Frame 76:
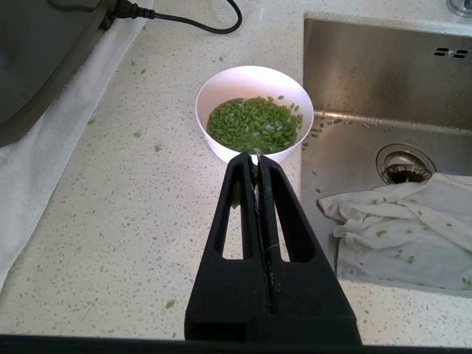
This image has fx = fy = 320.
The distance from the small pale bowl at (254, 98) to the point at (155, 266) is 221 mm.
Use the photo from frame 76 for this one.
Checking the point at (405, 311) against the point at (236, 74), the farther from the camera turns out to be the point at (236, 74).
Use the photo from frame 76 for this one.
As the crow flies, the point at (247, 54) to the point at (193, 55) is 75 mm.
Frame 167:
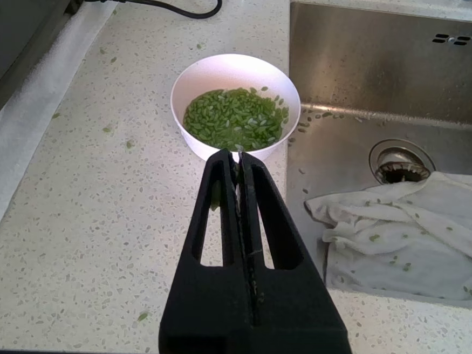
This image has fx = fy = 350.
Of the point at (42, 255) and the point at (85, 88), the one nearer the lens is the point at (42, 255).
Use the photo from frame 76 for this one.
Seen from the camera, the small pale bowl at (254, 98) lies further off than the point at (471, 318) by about 100 mm.
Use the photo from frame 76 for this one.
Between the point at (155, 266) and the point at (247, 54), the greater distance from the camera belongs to the point at (247, 54).
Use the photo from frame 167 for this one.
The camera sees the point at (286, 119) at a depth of 355 mm.
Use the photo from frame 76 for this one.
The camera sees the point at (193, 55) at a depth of 445 mm.
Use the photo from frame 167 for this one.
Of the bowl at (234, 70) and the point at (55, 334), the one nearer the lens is the point at (55, 334).
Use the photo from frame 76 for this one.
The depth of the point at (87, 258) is 307 mm.
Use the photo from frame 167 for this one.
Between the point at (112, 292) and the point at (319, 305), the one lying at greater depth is the point at (112, 292).
